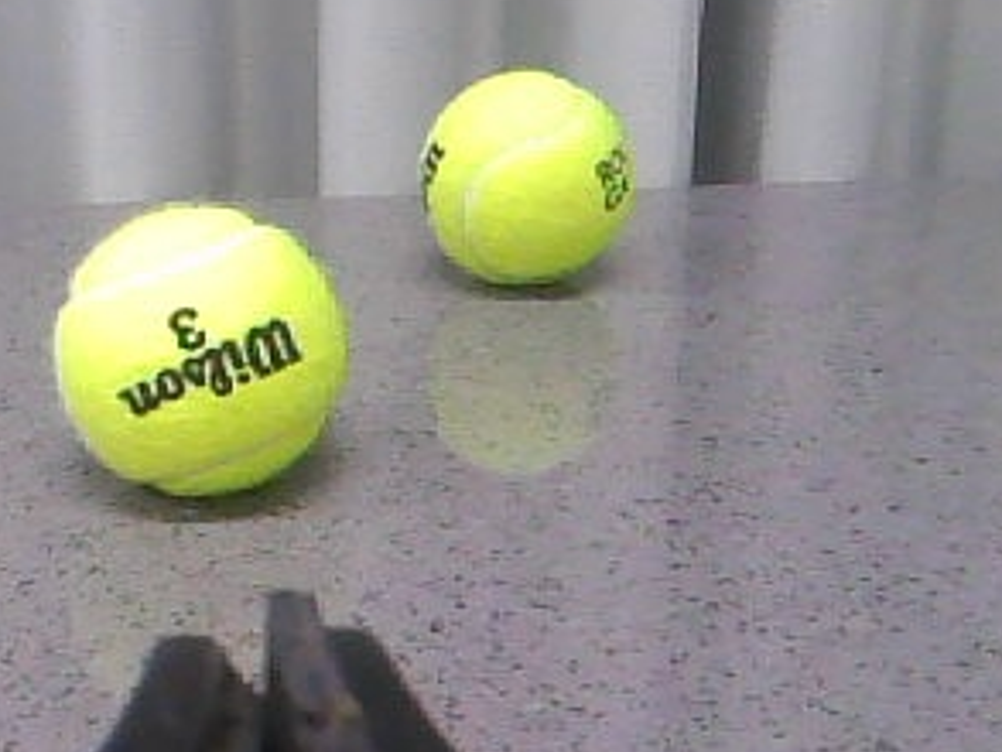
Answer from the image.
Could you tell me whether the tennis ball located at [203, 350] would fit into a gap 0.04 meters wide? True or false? false
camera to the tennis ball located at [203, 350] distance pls roughly 0.365 meters
